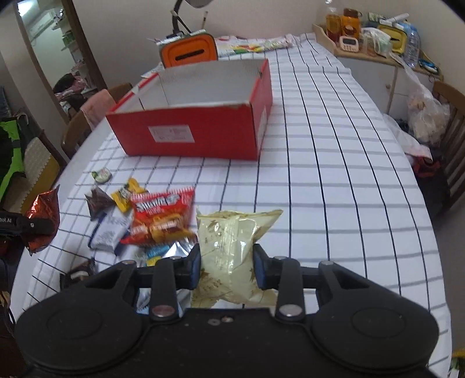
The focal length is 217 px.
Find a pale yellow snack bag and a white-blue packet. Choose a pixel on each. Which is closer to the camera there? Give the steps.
Pale yellow snack bag: pixel (232, 247), depth ≈ 12.8 cm
White-blue packet: pixel (109, 229), depth ≈ 28.8 cm
Depths: 12.8 < 28.8
Answer: pale yellow snack bag
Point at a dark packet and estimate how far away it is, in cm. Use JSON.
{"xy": [97, 201], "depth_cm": 31.1}
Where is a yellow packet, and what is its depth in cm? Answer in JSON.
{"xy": [126, 192], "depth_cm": 32.2}
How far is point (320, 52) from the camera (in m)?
0.654
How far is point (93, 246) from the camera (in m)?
0.285
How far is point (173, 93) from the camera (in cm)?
49.8
